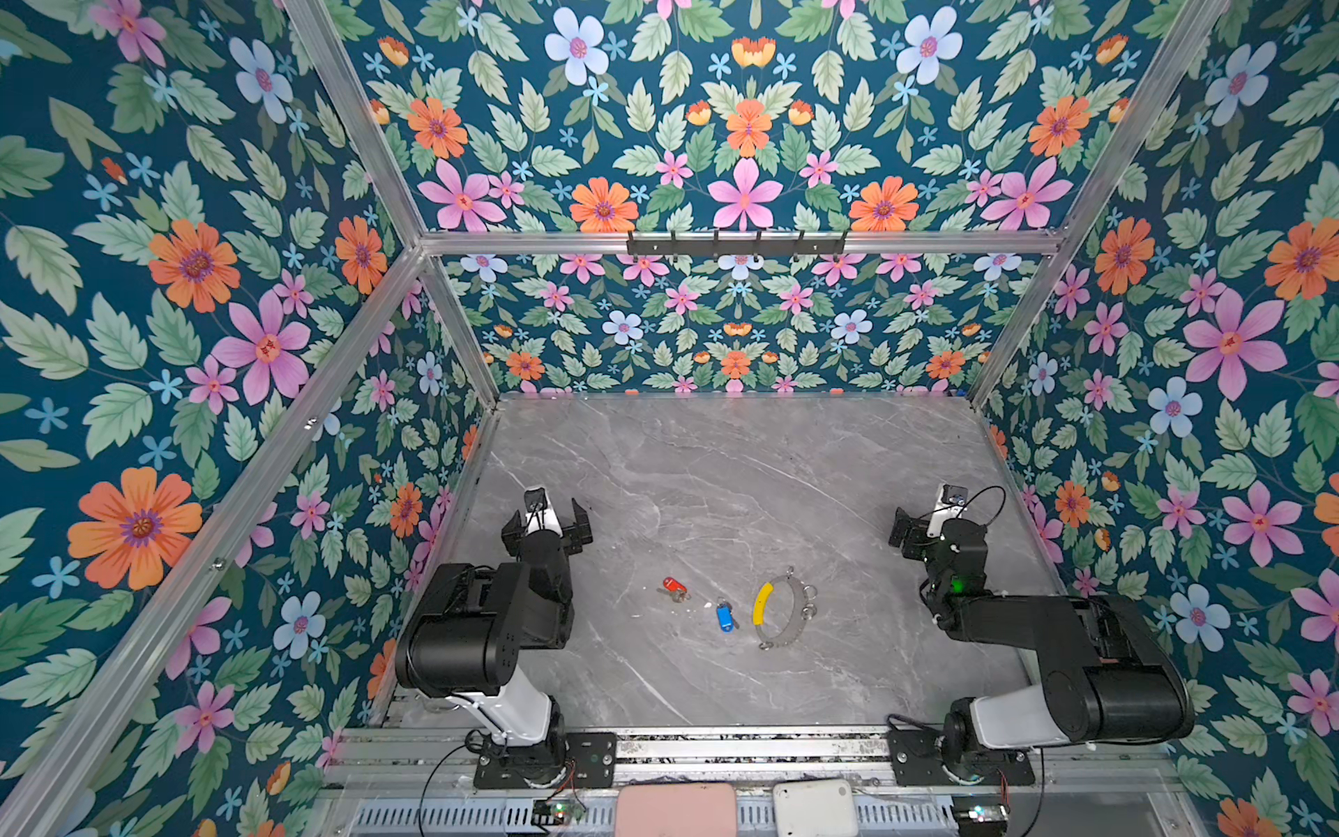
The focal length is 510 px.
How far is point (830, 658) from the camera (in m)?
0.853
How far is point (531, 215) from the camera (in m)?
0.924
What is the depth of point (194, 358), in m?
0.565
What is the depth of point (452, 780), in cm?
73.6
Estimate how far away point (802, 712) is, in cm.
80.5
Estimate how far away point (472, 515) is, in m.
1.042
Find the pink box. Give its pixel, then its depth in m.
(641, 808), 0.701 m
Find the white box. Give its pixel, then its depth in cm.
(819, 807), 70.7 cm
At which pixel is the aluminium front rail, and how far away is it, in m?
(386, 762), 0.764 m
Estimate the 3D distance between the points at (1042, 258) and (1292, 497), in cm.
56.9
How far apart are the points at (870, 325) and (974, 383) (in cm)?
33.3
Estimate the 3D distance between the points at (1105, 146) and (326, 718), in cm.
151.0
